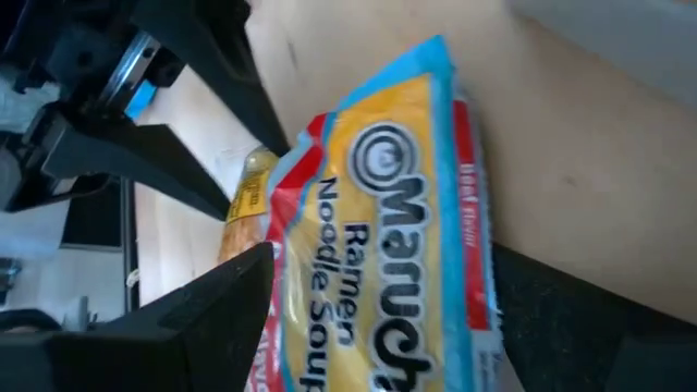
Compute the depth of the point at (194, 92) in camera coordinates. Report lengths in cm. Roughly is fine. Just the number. 25
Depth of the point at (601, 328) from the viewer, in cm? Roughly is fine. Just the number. 6
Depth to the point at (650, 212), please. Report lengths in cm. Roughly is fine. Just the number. 8
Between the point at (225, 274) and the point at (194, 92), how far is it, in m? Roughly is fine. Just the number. 0.21
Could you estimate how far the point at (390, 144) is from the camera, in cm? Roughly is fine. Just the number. 10
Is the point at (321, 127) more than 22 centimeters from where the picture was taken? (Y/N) N.
